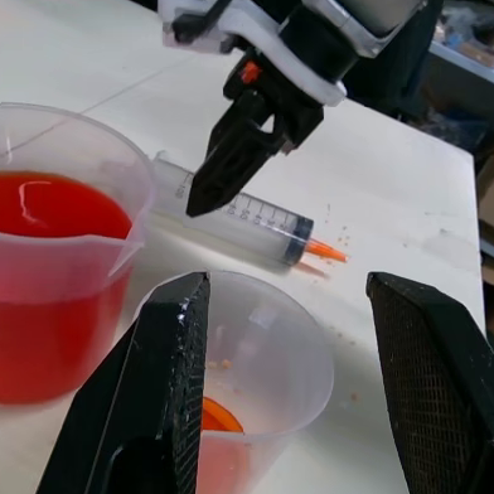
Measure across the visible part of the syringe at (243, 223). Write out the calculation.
True size ≈ 3.7 cm
Edge pixels: (235, 243), (255, 198)
Size in the image = √((255 − 235)² + (243 − 198)²) = 49 px
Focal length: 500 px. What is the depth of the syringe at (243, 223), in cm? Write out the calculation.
Depth = focal length × true size ÷ size in the image = 500 × 3.7 ÷ 49 = 37.8 cm
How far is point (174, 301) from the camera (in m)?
0.079
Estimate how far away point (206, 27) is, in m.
0.258
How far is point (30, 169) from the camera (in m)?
0.242
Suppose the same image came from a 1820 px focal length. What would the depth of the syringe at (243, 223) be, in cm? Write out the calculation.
Depth = focal length × true size ÷ size in the image = 1820 × 3.7 ÷ 49 = 137.4 cm
